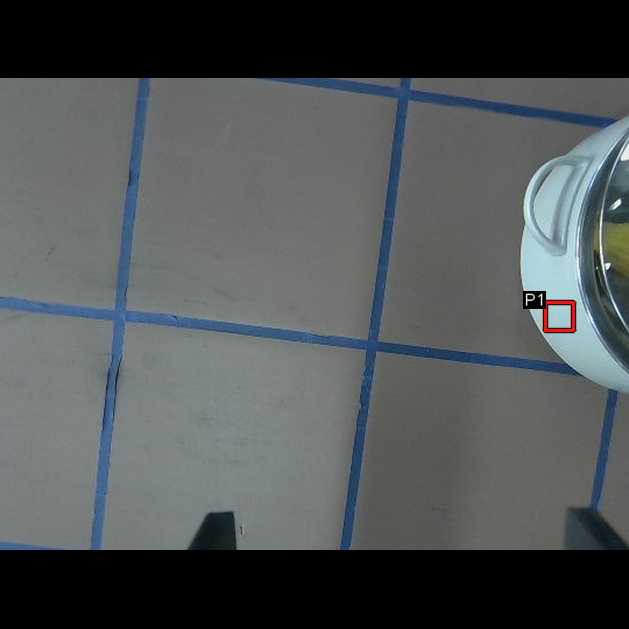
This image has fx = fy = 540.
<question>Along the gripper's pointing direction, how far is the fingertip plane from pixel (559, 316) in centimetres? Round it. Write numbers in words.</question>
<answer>Twenty-eight centimetres.</answer>
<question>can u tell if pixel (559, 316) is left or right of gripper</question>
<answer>Right.</answer>
